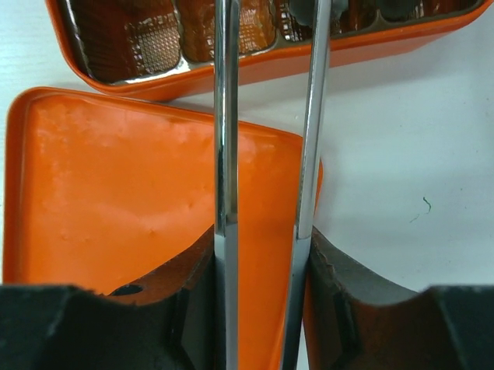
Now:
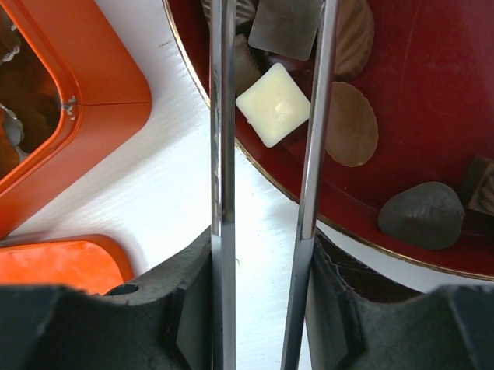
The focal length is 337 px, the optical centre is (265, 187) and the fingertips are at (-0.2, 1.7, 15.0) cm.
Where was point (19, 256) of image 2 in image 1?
[182, 127]
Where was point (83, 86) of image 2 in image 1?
out of view
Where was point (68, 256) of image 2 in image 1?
[246, 146]
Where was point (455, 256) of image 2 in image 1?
out of view
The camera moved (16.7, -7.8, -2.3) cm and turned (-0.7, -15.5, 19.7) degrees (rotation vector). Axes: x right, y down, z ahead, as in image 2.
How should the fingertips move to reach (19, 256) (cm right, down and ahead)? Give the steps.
Same point in image 1: (182, 127)
Lens distortion: small
With the camera's turn undone = (182, 127) rotated by (0.7, 15.5, -19.7) degrees = (258, 140)
Parallax in x = 258 - 19 = 239 px
Pixels from centre = 258 - 265 = -7 px
Depth = (focal length × move right - pixels from centre × move ahead) / parallax = (337 × 16.7 - (-7) × (-2.3)) / 239 = (5627.9 - 16.1) / 239 = 5611.8 / 239 = 23.5 cm
Right of the camera = (x - centre x) × depth / focal length = (19 - 265) × 23.5 / 337 = -17.2 cm
Down from the camera = (y - centre y) × depth / focal length = (256 - 187) × 23.5 / 337 = 4.8 cm
From the fingertips = (right, down, depth) - fingertips = (-17.2, 4.8, 23.5) - (-0.2, 1.7, 15.0) = (-17.0, 3.1, 8.5) cm
Would closing now pinch that exact spot? no
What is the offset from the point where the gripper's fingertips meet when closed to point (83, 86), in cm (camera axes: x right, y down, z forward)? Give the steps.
Same point in image 1: out of view, so can't triangulate
Depth ≈ 13.6 cm
Right of the camera = (x - centre x) × depth / focal length = (83 - 265) × 13.6 / 337 = -7.3 cm
Down from the camera = (y - centre y) × depth / focal length = (86 - 187) × 13.6 / 337 = -4.1 cm
From the fingertips = (right, down, depth) - fingertips = (-7.3, -4.1, 13.6) - (-0.2, 1.7, 15.0) = (-7.1, -5.8, -1.4) cm
Would closing now pinch that exact spot? no
